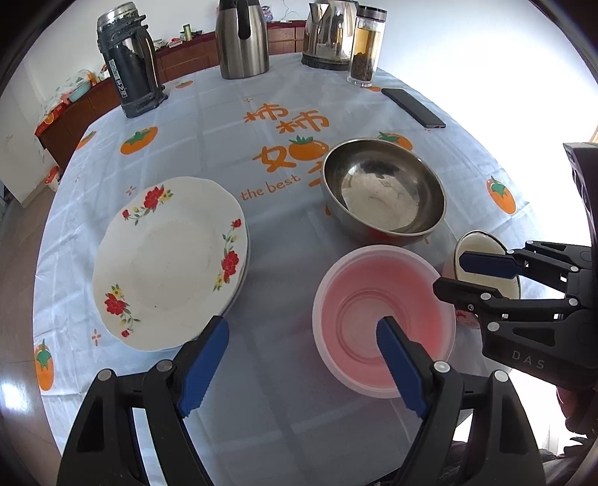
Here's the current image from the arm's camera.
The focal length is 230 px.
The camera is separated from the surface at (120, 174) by 28.9 centimeters.
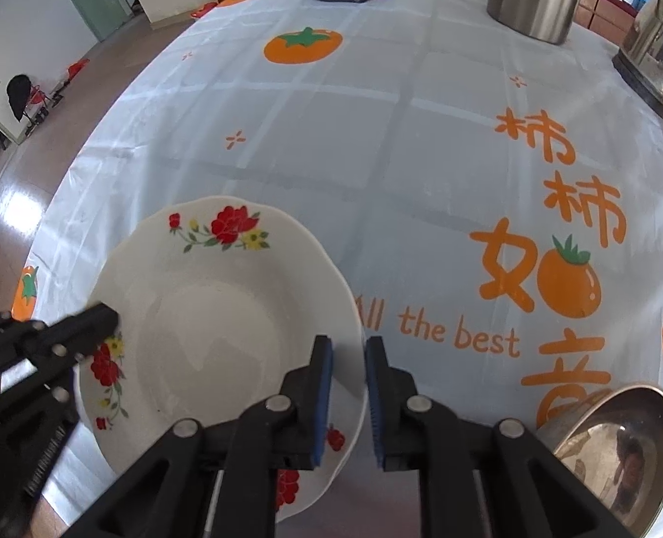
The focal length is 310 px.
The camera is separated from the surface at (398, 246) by 17.9 centimeters.
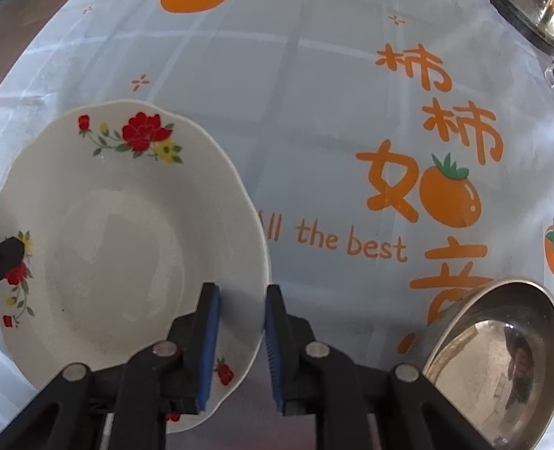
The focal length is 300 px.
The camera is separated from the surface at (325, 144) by 20.4 centimeters.
